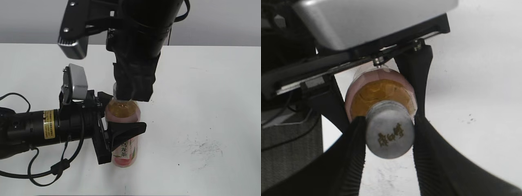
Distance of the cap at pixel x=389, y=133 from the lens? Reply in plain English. It's about 4.2 in away.
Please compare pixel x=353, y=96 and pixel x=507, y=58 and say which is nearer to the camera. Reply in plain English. Pixel x=353, y=96 is nearer.
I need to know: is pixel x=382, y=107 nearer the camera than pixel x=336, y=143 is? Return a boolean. false
